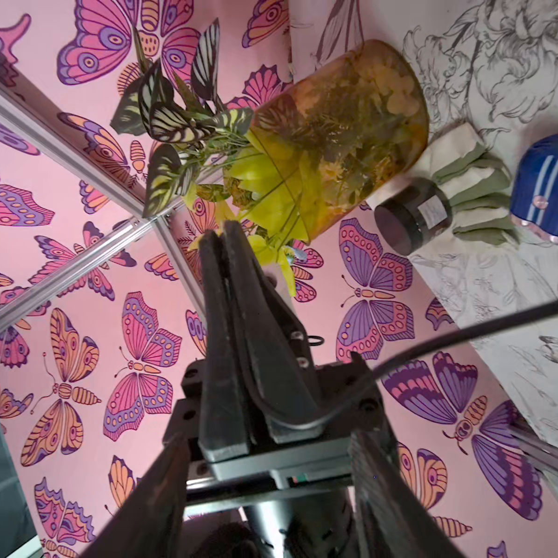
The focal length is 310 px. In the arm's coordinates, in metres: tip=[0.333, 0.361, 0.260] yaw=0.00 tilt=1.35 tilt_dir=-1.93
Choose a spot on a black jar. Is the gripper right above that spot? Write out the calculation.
Black jar: pixel (409, 217)
Going straight down, the gripper lands: right of the image
Gap right in the image ≈ 0.002 m
Gap up in the image ≈ -0.270 m
Image right, in the arm's axes = (cos(yaw), sin(yaw)) = (cos(0.00), sin(0.00)) = (1.000, 0.000)
Image up, in the arm's axes = (-sin(yaw), cos(yaw)) = (0.000, 1.000)
Move = gap right * image right + gap up * image up = 0.002 * (1.000, 0.000) + (-0.270) * (0.000, 1.000) = (0.002, -0.270) m
New position = tip + move = (0.333, 0.361) + (0.002, -0.270) = (0.335, 0.091) m
Length of the move = sqrt(0.002^2 + (-0.270)^2) = 0.270 m
Lined up (within 0.02 m)? 0.270 >= 0.02, so no
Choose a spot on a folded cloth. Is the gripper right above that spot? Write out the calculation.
Folded cloth: pixel (472, 193)
Going straight down, the gripper lands: right of the image
Gap right in the image ≈ 0.011 m, ignoring height (the point only appears left of the landing spot because of the viewpoint)
Gap up in the image ≈ -0.230 m
Image right, in the arm's axes = (cos(yaw), sin(yaw)) = (cos(0.00), sin(0.00)) = (1.000, 0.000)
Image up, in the arm's axes = (-sin(yaw), cos(yaw)) = (0.000, 1.000)
Move = gap right * image right + gap up * image up = 0.011 * (1.000, 0.000) + (-0.230) * (0.000, 1.000) = (0.011, -0.230) m
New position = tip + move = (0.333, 0.361) + (0.011, -0.230) = (0.344, 0.131) m
Length of the move = sqrt(0.011^2 + (-0.230)^2) = 0.230 m
Lined up (within 0.02 m)? 0.230 >= 0.02, so no
